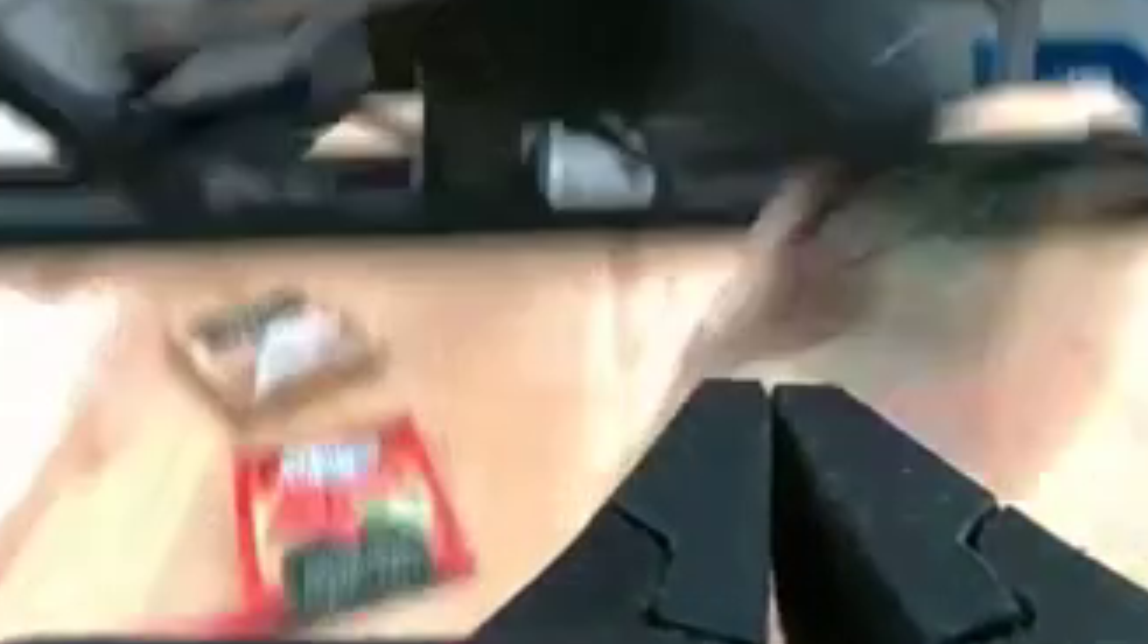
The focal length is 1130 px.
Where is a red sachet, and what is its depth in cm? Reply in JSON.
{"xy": [348, 533], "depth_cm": 34.2}
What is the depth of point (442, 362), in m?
0.44
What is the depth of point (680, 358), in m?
0.44
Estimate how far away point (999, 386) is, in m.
0.42
